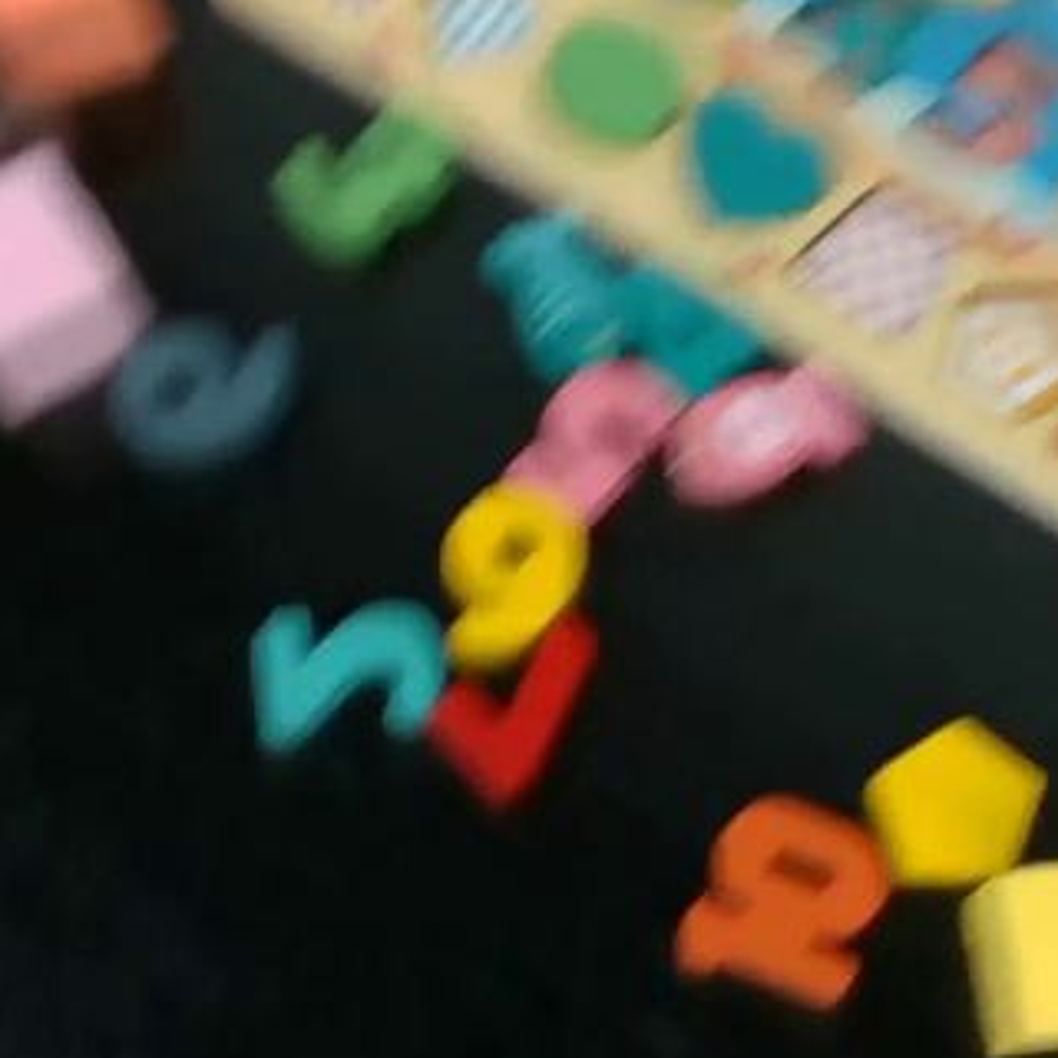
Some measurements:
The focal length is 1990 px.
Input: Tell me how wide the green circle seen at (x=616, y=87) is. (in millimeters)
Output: That'd be about 38 mm.
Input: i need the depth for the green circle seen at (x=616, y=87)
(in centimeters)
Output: Roughly 52.4 cm.
